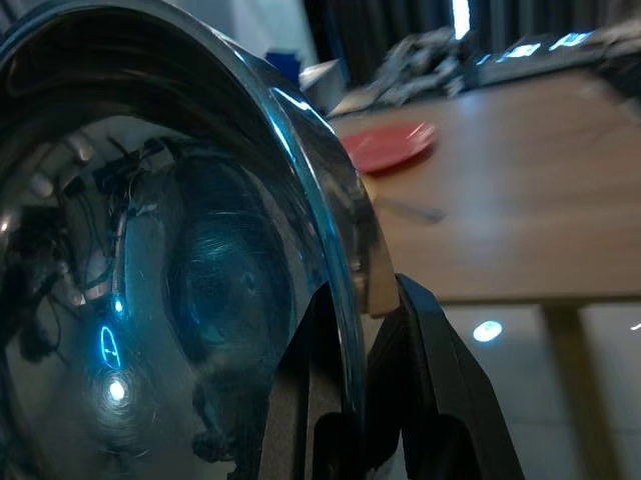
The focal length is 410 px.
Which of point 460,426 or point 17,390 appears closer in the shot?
point 460,426

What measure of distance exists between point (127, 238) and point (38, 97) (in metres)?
0.05

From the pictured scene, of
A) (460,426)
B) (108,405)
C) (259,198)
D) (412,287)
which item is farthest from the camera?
(108,405)

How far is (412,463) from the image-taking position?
69 millimetres

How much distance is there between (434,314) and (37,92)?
13.5 cm

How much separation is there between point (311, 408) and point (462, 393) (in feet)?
0.08

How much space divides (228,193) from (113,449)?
10.4cm

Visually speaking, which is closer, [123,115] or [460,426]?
[460,426]

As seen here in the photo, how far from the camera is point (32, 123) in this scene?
0.448 feet

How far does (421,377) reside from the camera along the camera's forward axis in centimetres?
6.7

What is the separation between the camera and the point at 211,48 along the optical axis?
7.0 centimetres

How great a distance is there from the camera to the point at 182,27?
0.238 feet

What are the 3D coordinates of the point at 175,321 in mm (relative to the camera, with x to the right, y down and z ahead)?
(-50, 29, 138)

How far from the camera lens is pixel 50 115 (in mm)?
135

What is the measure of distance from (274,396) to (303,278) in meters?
0.04

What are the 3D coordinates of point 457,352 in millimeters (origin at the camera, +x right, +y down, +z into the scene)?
(25, 21, 74)

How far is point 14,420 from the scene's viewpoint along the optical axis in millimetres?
151

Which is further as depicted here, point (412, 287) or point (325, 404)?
point (412, 287)

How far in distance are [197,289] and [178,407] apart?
0.04 metres

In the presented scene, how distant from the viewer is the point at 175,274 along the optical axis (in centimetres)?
13.7

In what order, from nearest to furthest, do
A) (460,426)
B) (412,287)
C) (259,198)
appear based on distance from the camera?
1. (460,426)
2. (412,287)
3. (259,198)

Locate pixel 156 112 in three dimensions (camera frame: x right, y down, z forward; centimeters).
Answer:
(-5.1, -3.8, 12.3)

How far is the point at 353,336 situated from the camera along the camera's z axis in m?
0.07
